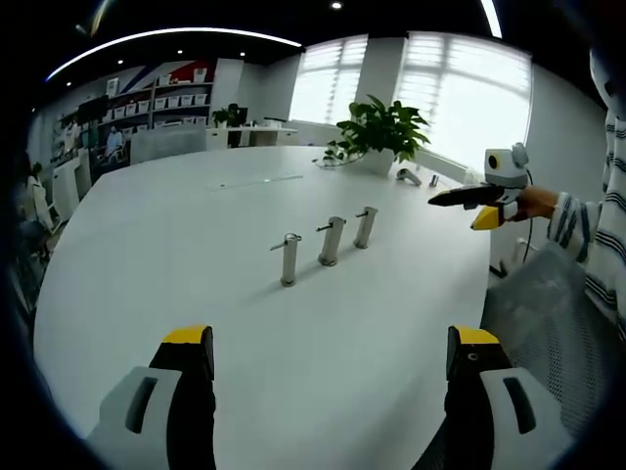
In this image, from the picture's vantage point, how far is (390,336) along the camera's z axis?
0.634 feet

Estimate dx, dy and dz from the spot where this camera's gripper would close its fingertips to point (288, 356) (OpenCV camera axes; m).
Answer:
(-0.037, 0.044, 0.042)

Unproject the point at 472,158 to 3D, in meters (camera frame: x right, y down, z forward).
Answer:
(1.652, -0.920, 1.785)

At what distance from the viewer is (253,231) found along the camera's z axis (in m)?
0.315

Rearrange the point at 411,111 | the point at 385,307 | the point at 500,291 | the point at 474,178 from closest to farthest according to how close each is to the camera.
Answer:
the point at 385,307 < the point at 500,291 < the point at 411,111 < the point at 474,178

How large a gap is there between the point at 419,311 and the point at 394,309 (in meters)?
0.034

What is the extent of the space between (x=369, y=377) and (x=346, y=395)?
0.090ft

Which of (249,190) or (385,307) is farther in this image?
(249,190)

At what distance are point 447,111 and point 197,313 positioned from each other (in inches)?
107.42

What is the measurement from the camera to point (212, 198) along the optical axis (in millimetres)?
395

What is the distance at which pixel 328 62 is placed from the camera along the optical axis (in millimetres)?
2652

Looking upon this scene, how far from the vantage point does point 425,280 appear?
28.4 centimetres

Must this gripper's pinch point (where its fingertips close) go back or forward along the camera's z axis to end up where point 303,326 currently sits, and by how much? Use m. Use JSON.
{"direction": "forward", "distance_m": 0.074}

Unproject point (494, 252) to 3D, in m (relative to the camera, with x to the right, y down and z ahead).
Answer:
(1.965, 0.148, 1.844)

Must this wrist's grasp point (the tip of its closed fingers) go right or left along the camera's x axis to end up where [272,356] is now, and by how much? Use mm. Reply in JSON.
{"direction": "left", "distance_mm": 51}

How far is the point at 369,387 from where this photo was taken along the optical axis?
0.467ft

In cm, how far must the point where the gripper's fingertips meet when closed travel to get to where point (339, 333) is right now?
8.2

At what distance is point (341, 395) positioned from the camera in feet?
0.440

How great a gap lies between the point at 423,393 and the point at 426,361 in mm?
38

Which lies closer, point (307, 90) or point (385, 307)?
point (385, 307)

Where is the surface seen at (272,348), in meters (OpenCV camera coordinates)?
(-0.049, 0.097, 0.163)

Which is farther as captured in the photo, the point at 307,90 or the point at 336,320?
the point at 307,90

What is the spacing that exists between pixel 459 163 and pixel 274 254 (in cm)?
246.2

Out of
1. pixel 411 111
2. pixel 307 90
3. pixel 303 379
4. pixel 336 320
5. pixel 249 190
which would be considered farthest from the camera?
pixel 307 90

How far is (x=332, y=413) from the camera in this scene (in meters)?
0.119

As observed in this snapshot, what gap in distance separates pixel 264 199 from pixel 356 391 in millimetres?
393

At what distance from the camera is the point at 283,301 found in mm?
212
